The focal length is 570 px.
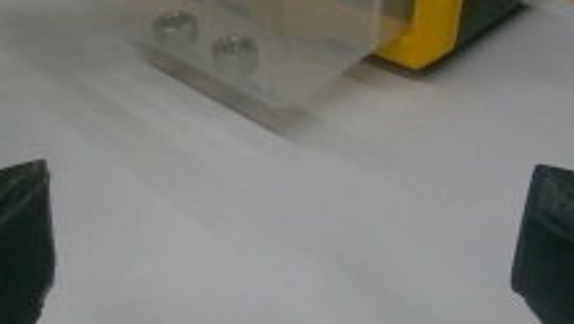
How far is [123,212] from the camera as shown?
0.736ft

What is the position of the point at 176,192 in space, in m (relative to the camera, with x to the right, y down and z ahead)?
(-0.047, 0.013, 0.235)

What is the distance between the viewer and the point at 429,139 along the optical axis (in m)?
0.268

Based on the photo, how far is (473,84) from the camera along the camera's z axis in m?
0.308

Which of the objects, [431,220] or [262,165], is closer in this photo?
[431,220]

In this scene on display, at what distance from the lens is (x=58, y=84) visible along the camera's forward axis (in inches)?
12.00

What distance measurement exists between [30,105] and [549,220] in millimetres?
268

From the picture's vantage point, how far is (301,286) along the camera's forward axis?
19.7cm

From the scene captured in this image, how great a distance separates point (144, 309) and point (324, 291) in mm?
61

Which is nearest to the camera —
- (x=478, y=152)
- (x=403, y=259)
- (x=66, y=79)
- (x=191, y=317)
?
(x=191, y=317)

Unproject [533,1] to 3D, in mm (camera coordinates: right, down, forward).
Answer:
(161, -106, 392)

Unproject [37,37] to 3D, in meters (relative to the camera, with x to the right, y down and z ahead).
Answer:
(-0.162, -0.081, 0.353)

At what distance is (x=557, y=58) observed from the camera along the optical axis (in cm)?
33.0

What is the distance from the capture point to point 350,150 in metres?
0.261

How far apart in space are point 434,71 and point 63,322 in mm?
230

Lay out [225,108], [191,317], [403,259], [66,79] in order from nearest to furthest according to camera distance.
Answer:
[191,317]
[403,259]
[225,108]
[66,79]

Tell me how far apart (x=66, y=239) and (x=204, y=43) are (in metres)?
0.110

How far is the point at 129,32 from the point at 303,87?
15.7 cm

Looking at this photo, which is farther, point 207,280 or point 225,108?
point 225,108

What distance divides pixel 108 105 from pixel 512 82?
211mm

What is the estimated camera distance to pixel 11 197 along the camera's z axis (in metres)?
0.076

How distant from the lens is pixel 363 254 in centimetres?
20.9
